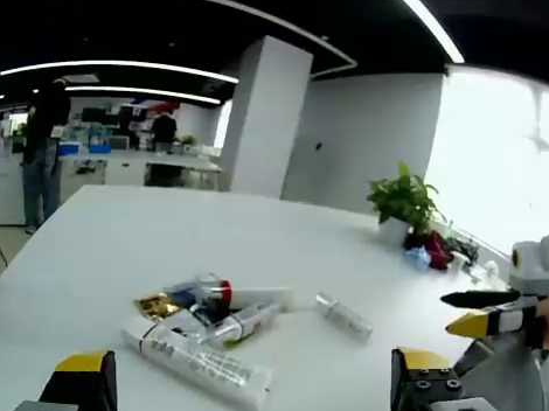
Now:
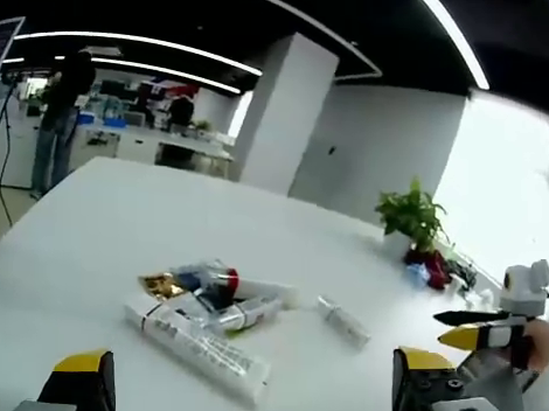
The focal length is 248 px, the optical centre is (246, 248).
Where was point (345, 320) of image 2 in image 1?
[344, 315]
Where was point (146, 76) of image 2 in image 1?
[125, 99]
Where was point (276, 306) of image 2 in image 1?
[272, 311]
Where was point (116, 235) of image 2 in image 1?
[108, 261]
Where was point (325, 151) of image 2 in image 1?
[311, 148]
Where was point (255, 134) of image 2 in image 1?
[240, 142]
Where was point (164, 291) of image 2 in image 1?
[159, 311]
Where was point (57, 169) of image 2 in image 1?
[47, 203]
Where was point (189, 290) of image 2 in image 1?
[185, 307]
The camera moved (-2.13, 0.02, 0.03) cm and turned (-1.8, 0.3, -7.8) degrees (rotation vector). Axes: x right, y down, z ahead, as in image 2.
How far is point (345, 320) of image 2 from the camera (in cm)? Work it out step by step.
In image 1: (344, 315)
Lens distortion: too large to triangulate
Estimated depth ≈ 38.6 cm
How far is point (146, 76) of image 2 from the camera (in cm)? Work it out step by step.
In image 1: (125, 99)
Lens distortion: too large to triangulate
Estimated depth ≈ 448.3 cm
